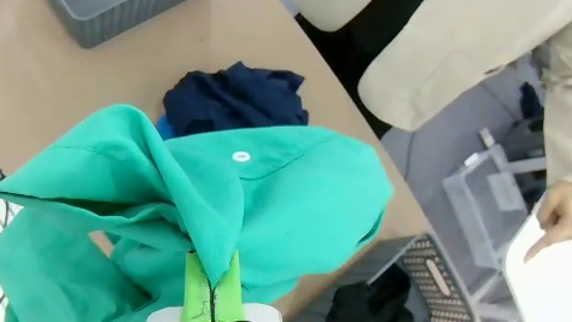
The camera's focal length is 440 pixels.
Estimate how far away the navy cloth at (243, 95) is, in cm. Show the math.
Actual size ≈ 20.4 cm
Edges: (164, 103), (295, 91)
Size in pixels = √((295 - 164)² + (103 - 91)²) = 132 px
Distance = focal length · actual size / size in pixels = 440 · 20.4 / 132 = 68.0 cm
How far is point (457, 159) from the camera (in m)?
1.979
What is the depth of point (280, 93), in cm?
64.8
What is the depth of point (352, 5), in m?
0.802
